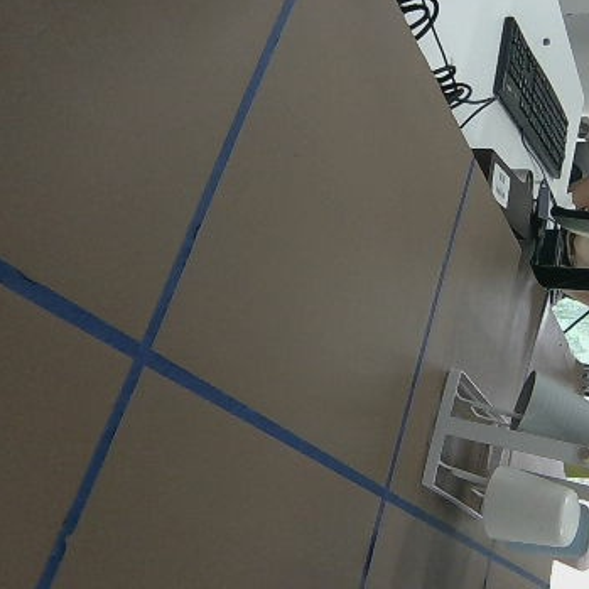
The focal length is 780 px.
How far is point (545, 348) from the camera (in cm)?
130.4
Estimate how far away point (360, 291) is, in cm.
70.1
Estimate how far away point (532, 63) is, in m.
1.464
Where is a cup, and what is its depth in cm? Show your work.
Location: (527, 508)
Edge pixels: (485, 499), (579, 518)
Apparent span = sqrt((579 - 485)^2 + (518 - 499)^2) = 96 px
Physical span: about 9.7 cm
Depth = focal length * physical span / apparent span = 780 * 9.7 / 96 = 78.8 cm
